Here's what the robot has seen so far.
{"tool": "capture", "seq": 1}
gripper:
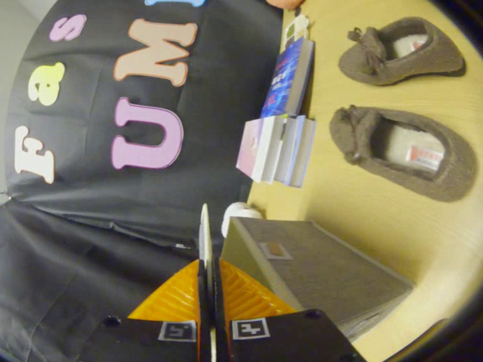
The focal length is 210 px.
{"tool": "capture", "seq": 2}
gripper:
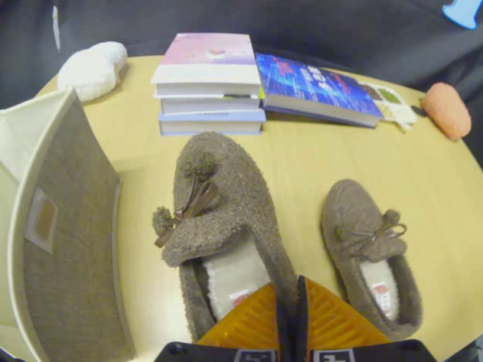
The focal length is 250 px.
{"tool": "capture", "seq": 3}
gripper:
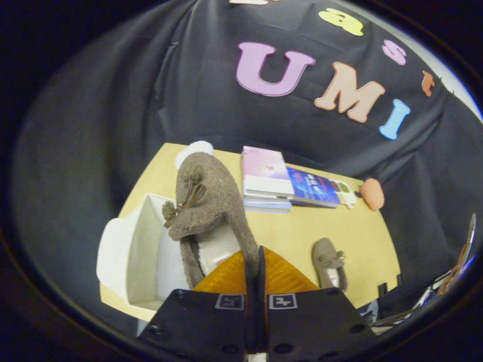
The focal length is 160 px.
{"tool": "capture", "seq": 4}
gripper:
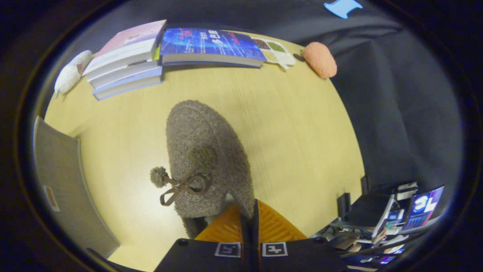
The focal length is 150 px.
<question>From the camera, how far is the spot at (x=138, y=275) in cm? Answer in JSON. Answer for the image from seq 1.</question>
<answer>{"result_cm": 68.5}</answer>
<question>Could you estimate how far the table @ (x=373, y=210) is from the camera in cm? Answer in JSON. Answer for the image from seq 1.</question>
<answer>{"result_cm": 25.9}</answer>
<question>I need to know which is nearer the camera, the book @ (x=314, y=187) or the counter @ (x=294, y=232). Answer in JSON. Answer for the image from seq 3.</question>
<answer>{"result": "counter"}</answer>
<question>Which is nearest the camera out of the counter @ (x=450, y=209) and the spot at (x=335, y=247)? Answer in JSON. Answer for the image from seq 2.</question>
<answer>{"result": "spot at (x=335, y=247)"}</answer>
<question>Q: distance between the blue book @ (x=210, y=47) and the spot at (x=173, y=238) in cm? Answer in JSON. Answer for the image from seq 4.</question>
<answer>{"result_cm": 45.6}</answer>
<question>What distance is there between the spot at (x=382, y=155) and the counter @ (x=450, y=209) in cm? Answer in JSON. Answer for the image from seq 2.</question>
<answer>{"result_cm": 19.1}</answer>
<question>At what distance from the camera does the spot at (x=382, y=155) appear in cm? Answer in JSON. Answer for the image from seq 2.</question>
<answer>{"result_cm": 42.0}</answer>
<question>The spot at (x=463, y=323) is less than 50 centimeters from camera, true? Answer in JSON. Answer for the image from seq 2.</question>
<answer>{"result": true}</answer>
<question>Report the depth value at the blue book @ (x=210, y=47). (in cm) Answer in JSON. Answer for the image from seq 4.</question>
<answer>{"result_cm": 28.2}</answer>
